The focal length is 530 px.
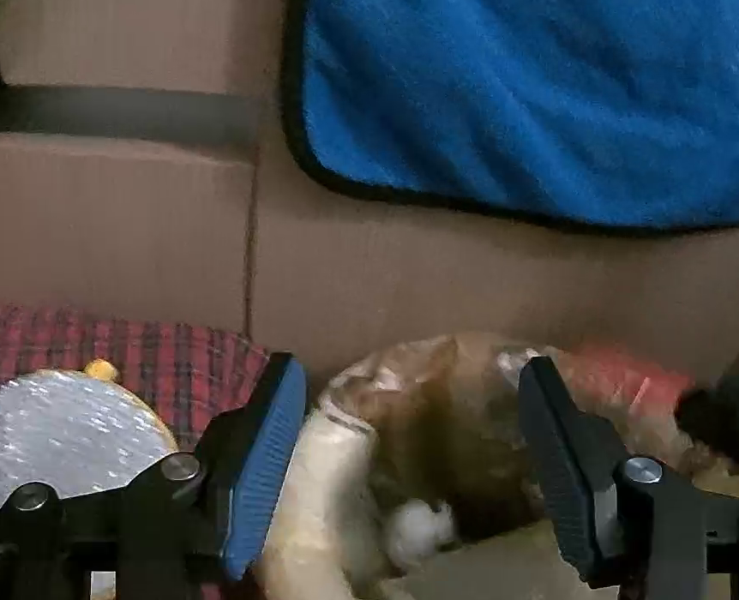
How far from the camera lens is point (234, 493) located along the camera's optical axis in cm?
7.7

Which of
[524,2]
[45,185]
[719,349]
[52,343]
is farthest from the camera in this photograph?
[719,349]

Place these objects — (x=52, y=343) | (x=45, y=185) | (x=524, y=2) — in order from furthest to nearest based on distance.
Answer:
(x=52, y=343) → (x=45, y=185) → (x=524, y=2)

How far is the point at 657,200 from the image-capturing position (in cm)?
25.0

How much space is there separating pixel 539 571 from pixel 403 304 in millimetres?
152

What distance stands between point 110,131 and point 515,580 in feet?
0.830

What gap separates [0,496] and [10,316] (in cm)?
12.0

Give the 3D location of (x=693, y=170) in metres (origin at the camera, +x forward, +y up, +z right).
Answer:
(0.242, 0.066, 0.177)

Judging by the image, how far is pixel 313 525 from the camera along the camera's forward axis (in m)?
0.195

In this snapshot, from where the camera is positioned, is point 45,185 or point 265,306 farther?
point 265,306

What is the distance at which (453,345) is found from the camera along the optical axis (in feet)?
0.864

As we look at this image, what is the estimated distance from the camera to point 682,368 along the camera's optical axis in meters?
0.384

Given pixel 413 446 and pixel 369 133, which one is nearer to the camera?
pixel 369 133

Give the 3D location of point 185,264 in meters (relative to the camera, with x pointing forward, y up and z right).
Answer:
(0.247, 0.015, -0.090)

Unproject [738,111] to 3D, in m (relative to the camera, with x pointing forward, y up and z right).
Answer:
(0.223, 0.097, 0.202)

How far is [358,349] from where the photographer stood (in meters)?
0.294

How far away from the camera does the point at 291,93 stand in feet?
0.622

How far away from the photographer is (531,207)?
23.7 cm

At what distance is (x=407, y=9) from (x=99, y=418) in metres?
0.201

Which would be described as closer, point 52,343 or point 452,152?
point 452,152

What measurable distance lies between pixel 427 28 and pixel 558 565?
0.219 metres

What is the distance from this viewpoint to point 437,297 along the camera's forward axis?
0.281 metres

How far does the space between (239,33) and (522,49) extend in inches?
4.53
